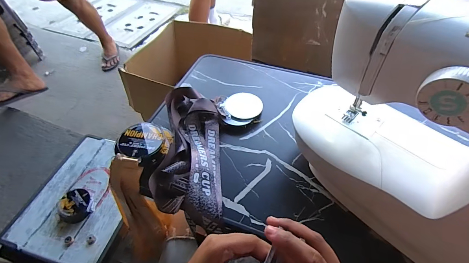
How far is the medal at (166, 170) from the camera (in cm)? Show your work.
Edge pixels: (192, 88), (193, 234)
True span ≈ 25.5 cm
Span in pixels = √((193 − 192)² + (234 − 88)²) = 146 px
Focal length ≈ 260 px
Depth = focal length × true span / span in pixels = 260 × 25.5 / 146 = 45.4 cm
